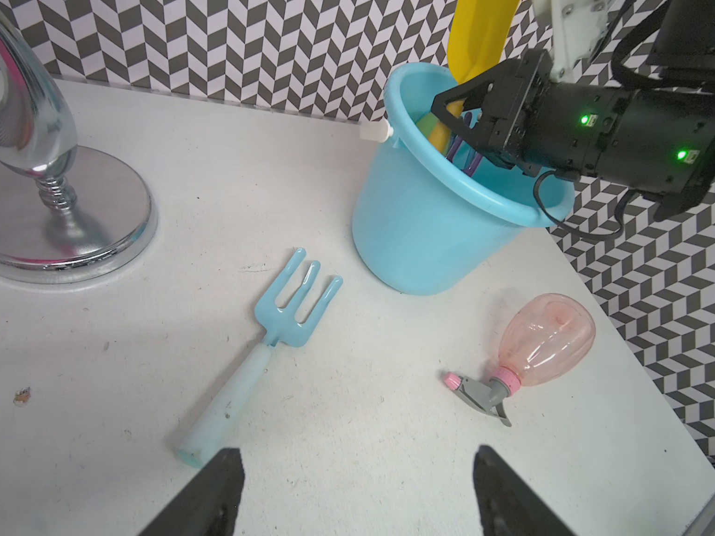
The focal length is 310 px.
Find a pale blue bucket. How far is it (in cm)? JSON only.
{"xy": [433, 220], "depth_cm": 30.3}
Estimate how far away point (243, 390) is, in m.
0.267
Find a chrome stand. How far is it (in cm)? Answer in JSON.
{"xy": [64, 238], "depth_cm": 27.7}
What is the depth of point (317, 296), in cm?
36.5
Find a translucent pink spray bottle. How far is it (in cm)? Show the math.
Pixel: (551, 331)
Opposite edges: (471, 406), (580, 304)
Apparent span = √((580 − 471)² + (406 − 304)²) = 149 px
True span ≈ 18.5 cm
Distance = focal length × true span / apparent span = 310 × 18.5 / 149 = 38.5 cm
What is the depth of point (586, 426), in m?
0.409
